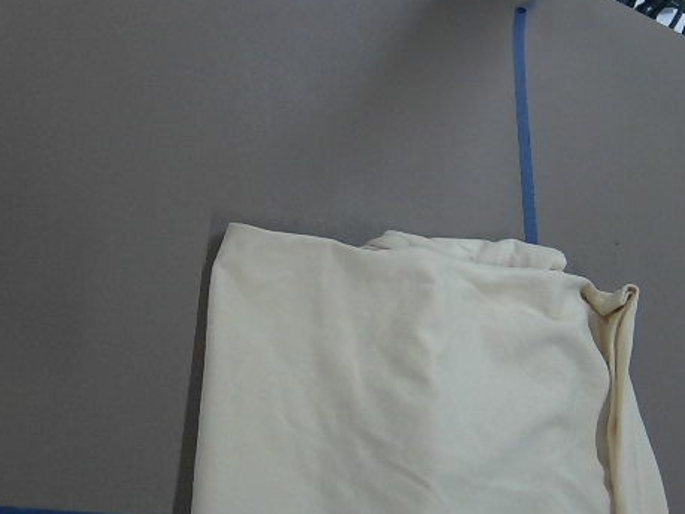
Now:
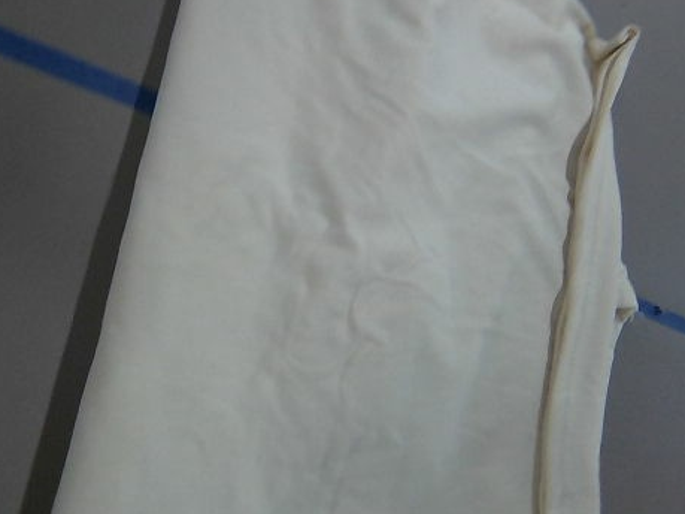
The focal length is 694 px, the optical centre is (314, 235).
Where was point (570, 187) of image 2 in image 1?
[605, 470]
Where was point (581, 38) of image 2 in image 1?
[583, 306]
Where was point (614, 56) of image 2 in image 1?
[619, 315]
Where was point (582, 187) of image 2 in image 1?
[617, 468]
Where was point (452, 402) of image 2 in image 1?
out of view
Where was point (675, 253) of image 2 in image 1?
out of view
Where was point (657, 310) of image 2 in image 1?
out of view
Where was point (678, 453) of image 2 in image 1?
out of view
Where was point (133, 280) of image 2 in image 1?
out of view
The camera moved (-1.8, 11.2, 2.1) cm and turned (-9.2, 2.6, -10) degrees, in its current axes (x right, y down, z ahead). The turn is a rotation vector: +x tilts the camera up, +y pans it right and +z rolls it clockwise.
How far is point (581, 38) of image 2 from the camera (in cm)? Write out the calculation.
In image 1: (583, 306)
Lens distortion: small
With the camera's turn undone = (583, 306) rotated by (9.2, -2.6, 10) degrees = (539, 236)
Shift in y = 236 - 38 = 198 px
Pixels from centre = 236 - 235 = 1 px
Depth = (focal length * move down - pixels from centre * move ahead) / shift = (694 * 11.2 - 1 * 2.1) / 198 = (7772.8 - 2.1) / 198 = 7770.7 / 198 = 39.2 cm
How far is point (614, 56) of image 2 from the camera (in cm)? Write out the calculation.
In image 1: (619, 315)
Lens distortion: small
With the camera's turn undone = (619, 315) rotated by (9.2, -2.6, 10) degrees = (571, 251)
Shift in y = 251 - 56 = 195 px
Pixels from centre = 251 - 235 = 16 px
Depth = (focal length * move down - pixels from centre * move ahead) / shift = (694 * 11.2 - 16 * 2.1) / 195 = (7772.8 - 33.6) / 195 = 7739.2 / 195 = 39.7 cm
